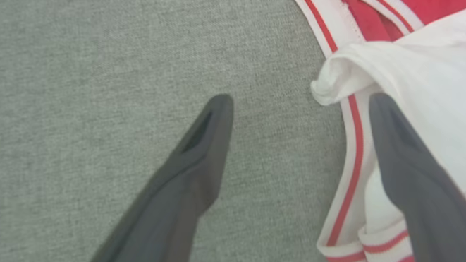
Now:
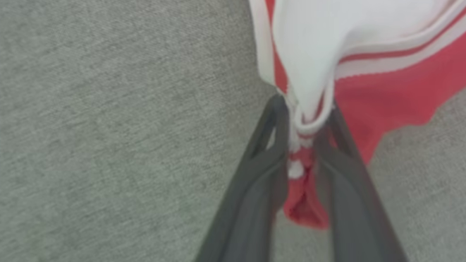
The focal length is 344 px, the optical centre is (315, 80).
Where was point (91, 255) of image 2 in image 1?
out of view
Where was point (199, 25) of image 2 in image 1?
[314, 177]
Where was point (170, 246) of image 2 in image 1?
out of view
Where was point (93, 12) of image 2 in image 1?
[232, 151]
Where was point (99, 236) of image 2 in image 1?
out of view
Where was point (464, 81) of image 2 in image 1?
out of view
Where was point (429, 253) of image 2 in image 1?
out of view
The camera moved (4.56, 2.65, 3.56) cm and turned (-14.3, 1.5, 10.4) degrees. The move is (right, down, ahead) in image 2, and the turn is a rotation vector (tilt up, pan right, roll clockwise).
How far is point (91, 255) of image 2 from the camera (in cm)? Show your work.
Match in image 1: out of view, so can't triangulate
Estimated depth ≈ 12.7 cm
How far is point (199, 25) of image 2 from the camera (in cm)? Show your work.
Match in image 1: (314, 177)
Lens distortion: small
With the camera's turn undone = (314, 177) rotated by (14.3, -1.5, -10.4) degrees = (314, 89)
Parallax in x = 314 − 199 = 115 px
Pixels from centre = 314 − 315 = -1 px
Depth = (focal length × move right − pixels from centre × move ahead) ÷ parallax = (344 × 4.56 − (-1) × 3.56) ÷ 115 = (1568.64 − (-3.56)) ÷ 115 = 1572.2 ÷ 115 = 13.7 cm
